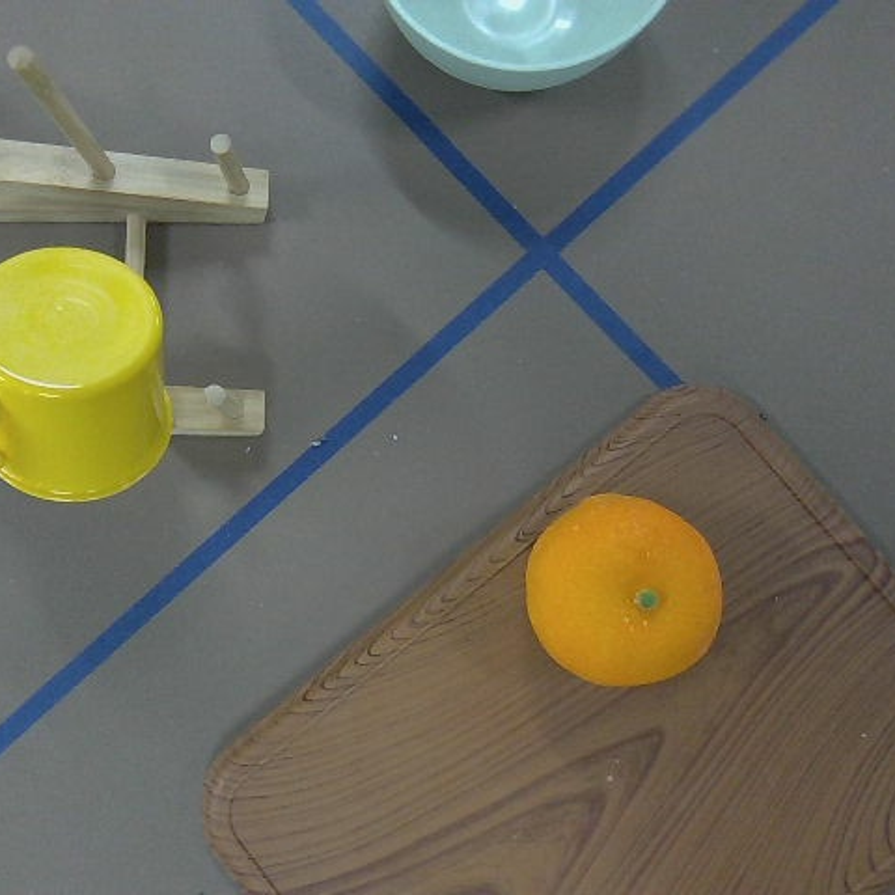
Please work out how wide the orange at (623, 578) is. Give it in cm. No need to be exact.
7
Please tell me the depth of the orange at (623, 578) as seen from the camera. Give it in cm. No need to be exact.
32
